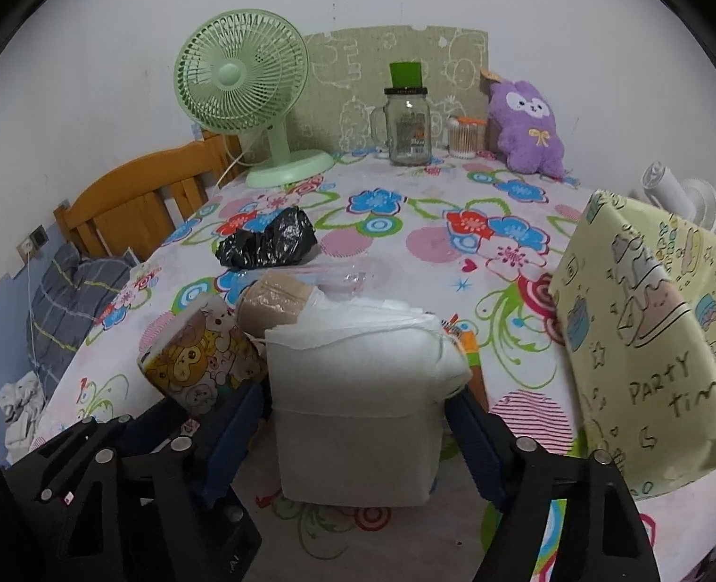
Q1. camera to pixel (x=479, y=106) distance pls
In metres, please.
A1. 0.482 m, roughly.

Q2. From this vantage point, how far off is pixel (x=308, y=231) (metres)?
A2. Its depth is about 0.251 m.

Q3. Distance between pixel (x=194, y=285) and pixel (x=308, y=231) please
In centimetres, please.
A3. Around 13.4 cm, point to point.

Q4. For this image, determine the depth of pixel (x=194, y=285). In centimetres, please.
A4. Its depth is about 26.8 cm.

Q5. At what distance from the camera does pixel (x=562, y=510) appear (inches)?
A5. Pixel (x=562, y=510) sits about 3.4 in away.

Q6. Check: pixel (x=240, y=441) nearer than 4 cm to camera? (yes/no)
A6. No.

